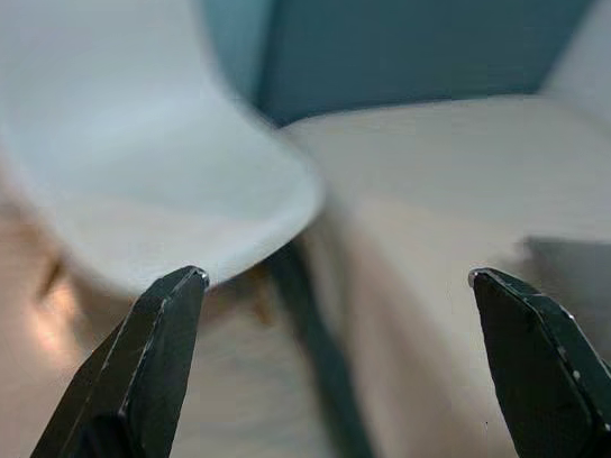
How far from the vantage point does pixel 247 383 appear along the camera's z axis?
0.946m

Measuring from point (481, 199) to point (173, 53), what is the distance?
0.623 meters

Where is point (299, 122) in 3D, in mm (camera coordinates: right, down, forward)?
(-13, -220, 946)

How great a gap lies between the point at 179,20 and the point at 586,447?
2.956 ft

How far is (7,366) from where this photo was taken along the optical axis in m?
0.879

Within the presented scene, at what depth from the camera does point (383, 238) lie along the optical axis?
75.8cm

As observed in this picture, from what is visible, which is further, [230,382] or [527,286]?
[230,382]

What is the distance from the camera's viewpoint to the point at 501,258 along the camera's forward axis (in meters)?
0.738

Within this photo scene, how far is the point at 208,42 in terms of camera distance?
878mm

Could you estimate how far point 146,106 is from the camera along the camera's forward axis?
823mm

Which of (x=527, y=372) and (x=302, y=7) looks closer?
(x=527, y=372)

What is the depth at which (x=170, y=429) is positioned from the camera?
7.8 centimetres

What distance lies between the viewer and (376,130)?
0.954 metres

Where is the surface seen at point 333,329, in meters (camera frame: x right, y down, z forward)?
(0.049, 0.178, 0.815)

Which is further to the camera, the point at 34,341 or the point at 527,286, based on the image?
the point at 34,341

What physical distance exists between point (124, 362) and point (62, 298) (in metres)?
1.077

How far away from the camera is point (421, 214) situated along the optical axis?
0.796 metres

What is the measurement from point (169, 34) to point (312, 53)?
0.269 m

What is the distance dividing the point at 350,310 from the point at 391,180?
0.252 m

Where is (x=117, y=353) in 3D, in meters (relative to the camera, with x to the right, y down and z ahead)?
(-0.030, 0.020, 0.075)

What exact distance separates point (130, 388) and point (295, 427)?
89.9 cm
